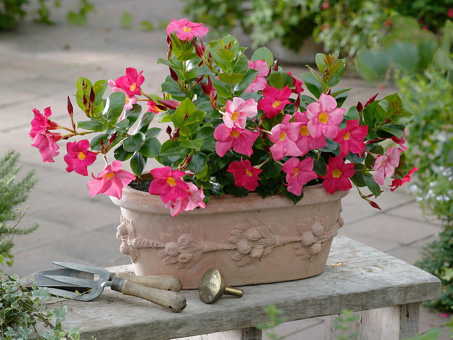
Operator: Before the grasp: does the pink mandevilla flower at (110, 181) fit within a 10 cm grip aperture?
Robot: yes
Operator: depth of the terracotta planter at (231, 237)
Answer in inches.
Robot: 61.6 in
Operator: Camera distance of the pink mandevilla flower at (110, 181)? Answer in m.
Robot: 1.458 m
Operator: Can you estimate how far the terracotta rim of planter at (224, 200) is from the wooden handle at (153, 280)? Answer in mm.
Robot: 182 mm
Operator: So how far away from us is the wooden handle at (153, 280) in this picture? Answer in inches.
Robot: 60.5 in
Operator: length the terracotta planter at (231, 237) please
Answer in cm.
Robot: 37.9 cm
